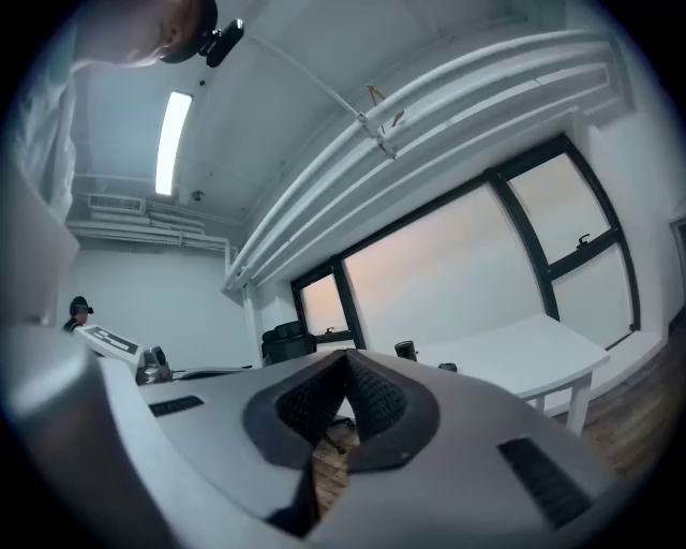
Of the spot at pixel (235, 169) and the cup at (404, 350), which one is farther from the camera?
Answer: Measured from the camera, the farther of the cup at (404, 350) and the spot at pixel (235, 169) is the spot at pixel (235, 169).
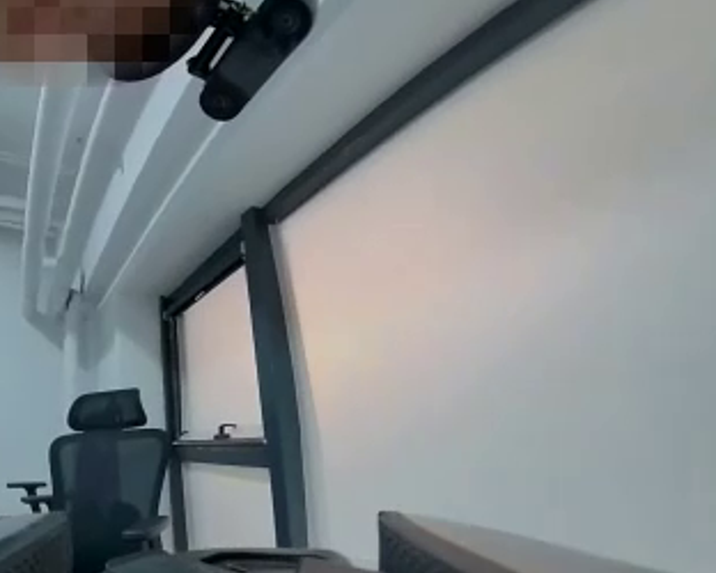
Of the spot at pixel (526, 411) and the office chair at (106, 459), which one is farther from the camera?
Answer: Measured from the camera, the farther of the office chair at (106, 459) and the spot at pixel (526, 411) is the office chair at (106, 459).
